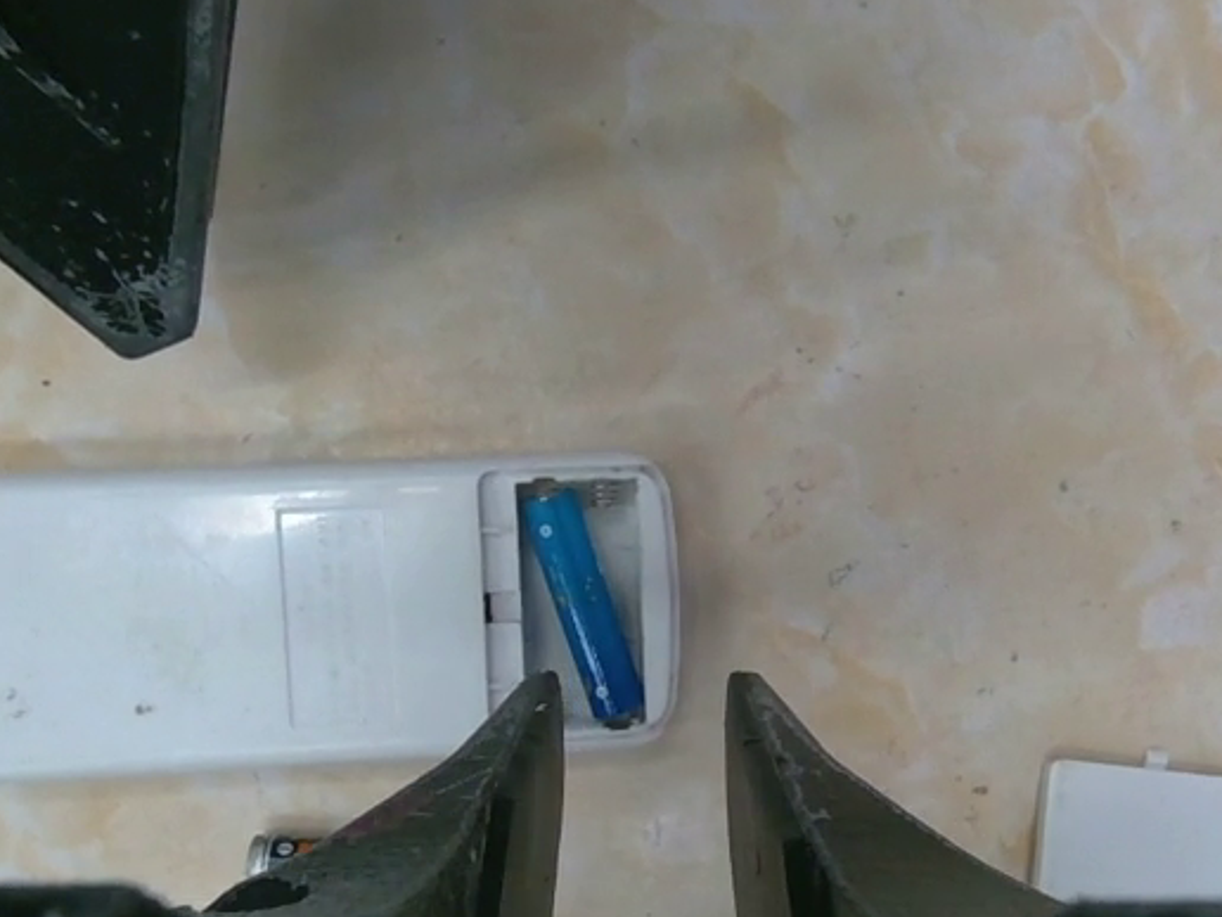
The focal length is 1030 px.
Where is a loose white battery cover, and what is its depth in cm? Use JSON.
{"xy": [1149, 828], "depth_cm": 21.1}
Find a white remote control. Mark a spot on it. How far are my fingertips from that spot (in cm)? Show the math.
Where the fingertips would meet: pixel (645, 698), depth ≈ 14.9 cm
White remote control: pixel (214, 614), depth ≈ 17.5 cm
Forward = object depth − fingertip depth = 17.5 − 14.9 = 2.6 cm
Right of the fingertips ≈ -7.5 cm
Down from the fingertips ≈ -1.0 cm
Straight-line distance = √(forward² + right² + down²) = √(2.6² + (-7.5)² + (-1.0)²) = 8.0 cm
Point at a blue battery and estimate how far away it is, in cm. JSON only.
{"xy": [583, 603], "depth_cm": 18.4}
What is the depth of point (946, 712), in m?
0.21
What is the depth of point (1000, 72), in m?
0.20
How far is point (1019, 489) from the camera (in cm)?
20.7
